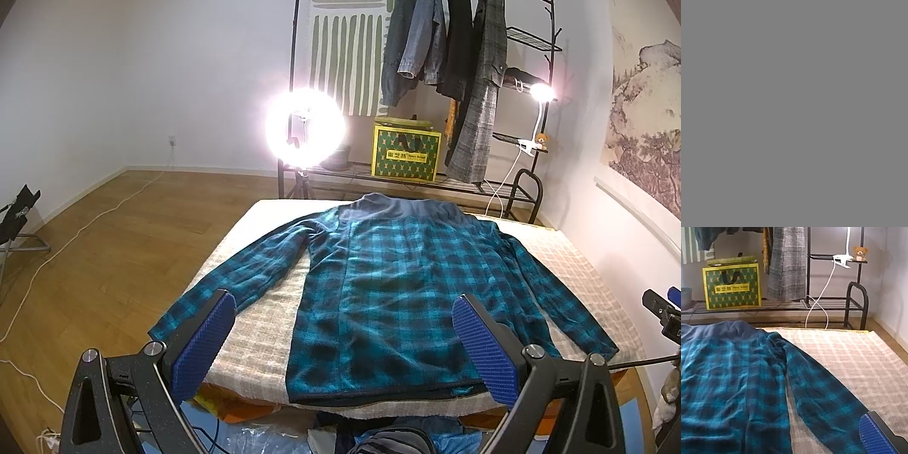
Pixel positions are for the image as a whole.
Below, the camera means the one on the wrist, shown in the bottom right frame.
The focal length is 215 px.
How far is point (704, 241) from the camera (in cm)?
92.6
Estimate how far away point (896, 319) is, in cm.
142.4
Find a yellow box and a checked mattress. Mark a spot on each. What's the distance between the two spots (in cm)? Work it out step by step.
Yellow box: pixel (732, 287), depth: about 118.2 cm
Checked mattress: pixel (864, 370), depth: about 58.9 cm
Difference across the image: about 64.5 cm
Depth difference = 118.2 - 58.9 = 59.3 cm
Straight-line distance = sqrt(difference across the image^2 + depth difference^2) = sqrt(64.5^2 + 59.3^2) = 87.6 cm
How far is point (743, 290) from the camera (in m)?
1.197
